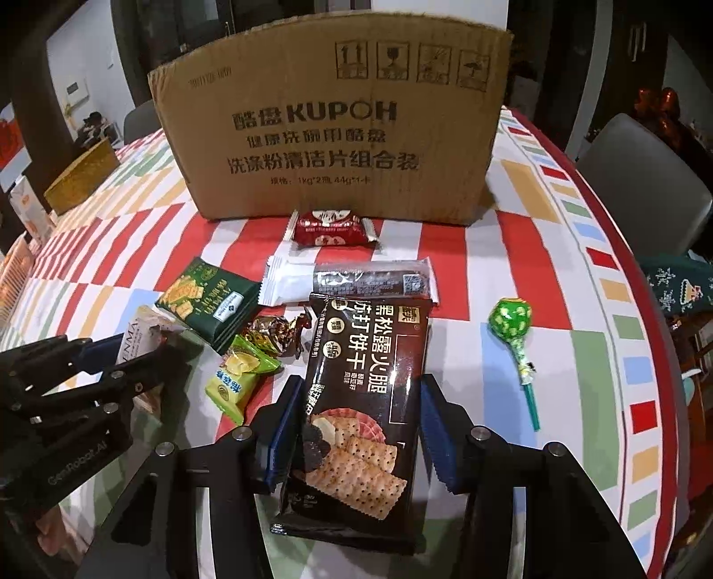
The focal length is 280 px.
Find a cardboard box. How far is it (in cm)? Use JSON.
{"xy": [330, 129], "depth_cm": 13.8}
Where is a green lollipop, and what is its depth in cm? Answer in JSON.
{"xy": [513, 325], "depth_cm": 13.0}
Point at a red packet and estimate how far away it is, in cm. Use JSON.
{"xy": [332, 230], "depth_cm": 17.6}
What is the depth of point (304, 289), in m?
0.154
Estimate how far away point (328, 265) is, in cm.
15.9
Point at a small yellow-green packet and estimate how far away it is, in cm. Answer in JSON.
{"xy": [241, 377], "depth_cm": 12.6}
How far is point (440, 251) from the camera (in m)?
0.182
